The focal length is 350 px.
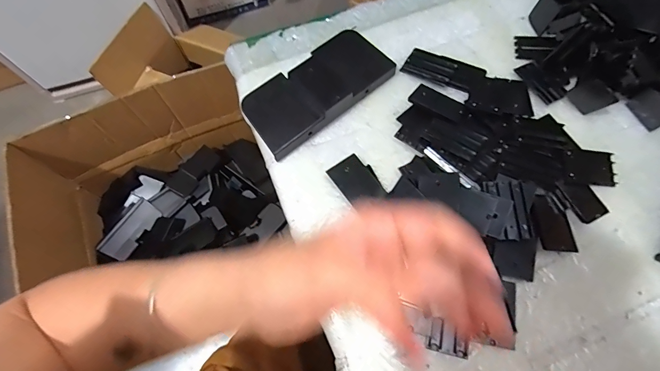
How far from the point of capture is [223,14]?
1463 millimetres

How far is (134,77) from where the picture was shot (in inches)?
48.26

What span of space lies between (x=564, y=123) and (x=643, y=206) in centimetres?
10.7

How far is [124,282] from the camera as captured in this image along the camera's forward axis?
0.747ft

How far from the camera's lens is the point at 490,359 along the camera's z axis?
0.293 m

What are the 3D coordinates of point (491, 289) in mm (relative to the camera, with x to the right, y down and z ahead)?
(83, 53, 180)

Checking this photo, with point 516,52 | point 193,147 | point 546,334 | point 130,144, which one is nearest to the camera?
point 546,334

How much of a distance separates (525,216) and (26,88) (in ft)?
5.889

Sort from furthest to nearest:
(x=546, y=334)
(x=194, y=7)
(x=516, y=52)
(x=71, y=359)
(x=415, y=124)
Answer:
(x=194, y=7), (x=516, y=52), (x=415, y=124), (x=546, y=334), (x=71, y=359)

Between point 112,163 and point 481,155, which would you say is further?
point 112,163

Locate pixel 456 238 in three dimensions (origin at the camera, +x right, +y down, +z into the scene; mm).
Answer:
(67, 28, 186)

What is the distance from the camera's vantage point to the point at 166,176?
109.0cm

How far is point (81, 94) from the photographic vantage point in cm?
134.6

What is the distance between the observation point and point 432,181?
32.4 cm

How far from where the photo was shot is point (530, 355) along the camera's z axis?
295 millimetres

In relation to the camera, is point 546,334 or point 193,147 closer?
point 546,334

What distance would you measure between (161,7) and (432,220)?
131.0cm

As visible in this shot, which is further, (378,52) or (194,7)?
(194,7)

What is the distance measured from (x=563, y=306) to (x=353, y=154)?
234 millimetres

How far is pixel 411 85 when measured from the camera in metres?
0.388

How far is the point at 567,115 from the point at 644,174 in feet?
0.306

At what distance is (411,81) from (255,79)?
0.178 meters

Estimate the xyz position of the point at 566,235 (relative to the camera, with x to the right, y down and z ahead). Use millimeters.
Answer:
(220, 46, 324)
